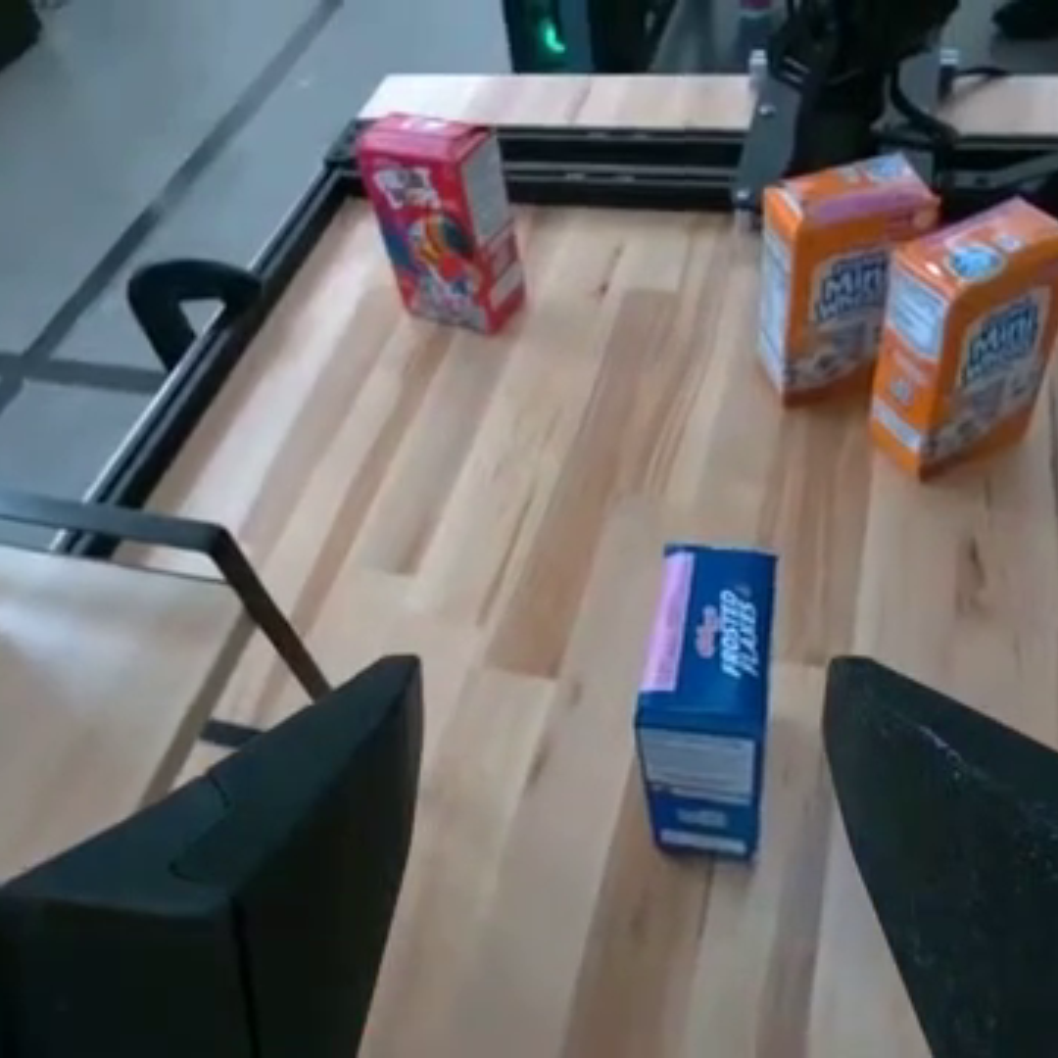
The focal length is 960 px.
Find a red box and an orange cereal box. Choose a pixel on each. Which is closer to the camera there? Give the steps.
Red box: at (430, 160), depth ≈ 53.5 cm
Orange cereal box: at (985, 274), depth ≈ 40.9 cm
Comparison: 40.9 < 53.5
Closer to the camera: orange cereal box
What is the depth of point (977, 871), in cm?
7.6
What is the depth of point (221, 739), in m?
0.46
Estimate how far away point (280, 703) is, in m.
0.47
